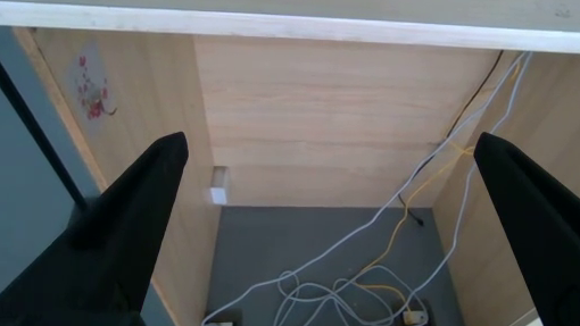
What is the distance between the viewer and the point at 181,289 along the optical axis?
0.83 metres

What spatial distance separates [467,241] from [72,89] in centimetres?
108.4

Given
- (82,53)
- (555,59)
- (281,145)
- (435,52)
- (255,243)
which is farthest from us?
(255,243)

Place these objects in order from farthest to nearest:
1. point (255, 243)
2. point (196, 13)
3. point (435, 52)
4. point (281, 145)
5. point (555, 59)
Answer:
point (255, 243) → point (281, 145) → point (435, 52) → point (555, 59) → point (196, 13)

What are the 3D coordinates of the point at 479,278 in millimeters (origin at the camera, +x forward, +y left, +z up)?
(1035, -532, -326)

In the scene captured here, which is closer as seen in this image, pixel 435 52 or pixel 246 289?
pixel 435 52

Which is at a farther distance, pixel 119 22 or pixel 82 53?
pixel 82 53

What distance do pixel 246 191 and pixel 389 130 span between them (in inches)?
19.91

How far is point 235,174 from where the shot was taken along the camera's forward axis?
1193 mm

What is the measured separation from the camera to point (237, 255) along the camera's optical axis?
47.73 inches

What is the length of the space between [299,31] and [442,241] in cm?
115.9

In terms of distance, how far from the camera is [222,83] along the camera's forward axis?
3.079 feet

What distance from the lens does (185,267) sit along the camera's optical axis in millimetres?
866

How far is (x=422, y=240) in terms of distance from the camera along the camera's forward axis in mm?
1258

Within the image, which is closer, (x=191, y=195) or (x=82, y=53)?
(x=82, y=53)

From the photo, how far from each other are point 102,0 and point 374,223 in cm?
115.6

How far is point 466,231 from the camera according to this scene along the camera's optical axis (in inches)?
43.23

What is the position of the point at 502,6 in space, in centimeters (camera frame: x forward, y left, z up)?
(29.6, -17.2, 12.7)

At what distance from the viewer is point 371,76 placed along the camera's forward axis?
928 millimetres

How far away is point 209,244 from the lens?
1.14 metres

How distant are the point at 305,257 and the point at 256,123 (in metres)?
0.47

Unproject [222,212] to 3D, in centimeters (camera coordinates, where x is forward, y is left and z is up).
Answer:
(129.9, 22.6, -17.1)

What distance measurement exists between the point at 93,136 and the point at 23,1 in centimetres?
16.2
